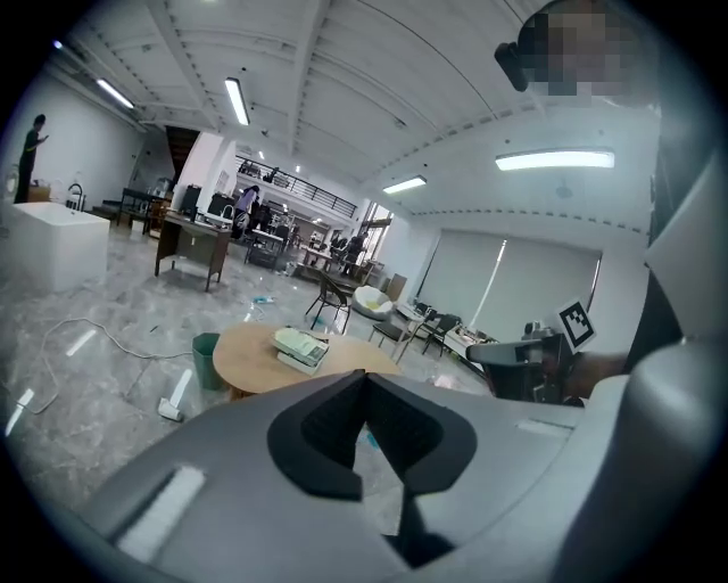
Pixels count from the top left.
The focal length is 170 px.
Question: What depth would a depth sensor at the camera report for the table near (245, 356)? I need it in meters.
Answer: 0.63

Question: Where along the depth axis is the surface at (355, 302), counting from the camera? I need it in meters.
Answer: 3.51

Question: From this vantage point, how far off is the surface at (453, 296)? I need it in meters.
Answer: 3.63

